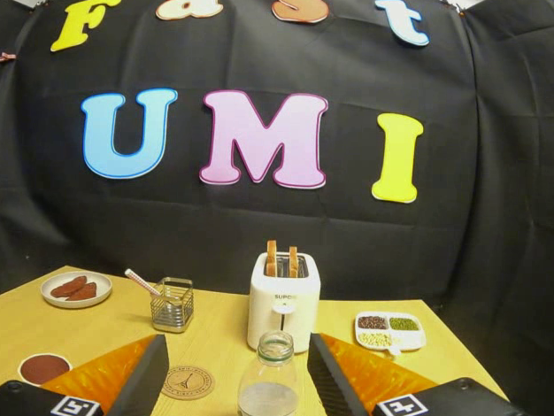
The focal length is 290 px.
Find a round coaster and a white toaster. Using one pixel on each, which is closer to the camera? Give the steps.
Round coaster: at (188, 383), depth ≈ 38.5 cm
White toaster: at (283, 296), depth ≈ 45.5 cm
Depths: 38.5 < 45.5
Closer: round coaster
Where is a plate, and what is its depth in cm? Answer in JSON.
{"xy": [59, 279], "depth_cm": 68.2}
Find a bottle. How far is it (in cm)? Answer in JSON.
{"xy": [267, 385], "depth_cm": 21.6}
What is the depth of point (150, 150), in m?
0.772
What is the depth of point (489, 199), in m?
0.671
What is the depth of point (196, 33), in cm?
72.3
